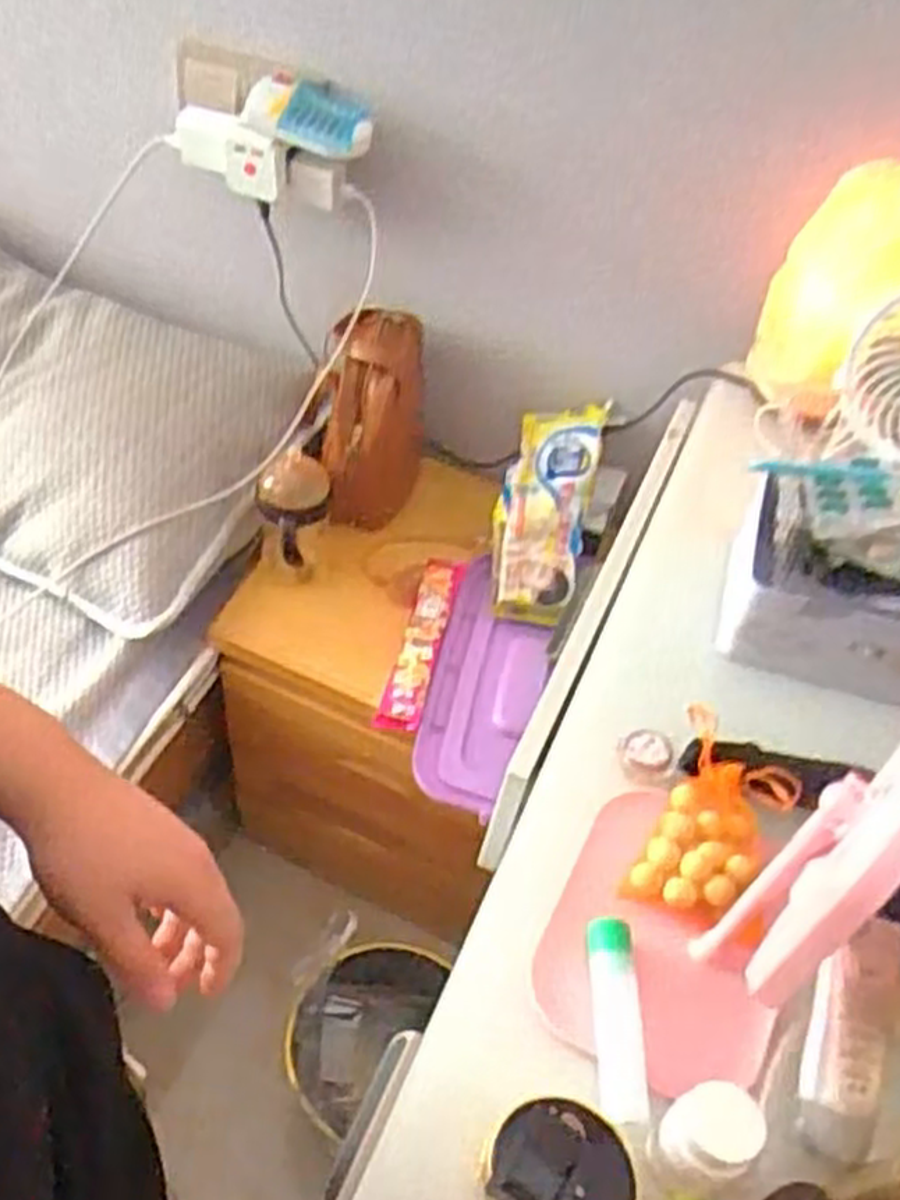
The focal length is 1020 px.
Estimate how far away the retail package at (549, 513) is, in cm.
106.6
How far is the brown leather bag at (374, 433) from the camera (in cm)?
111.0
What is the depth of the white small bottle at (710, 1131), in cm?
49.6
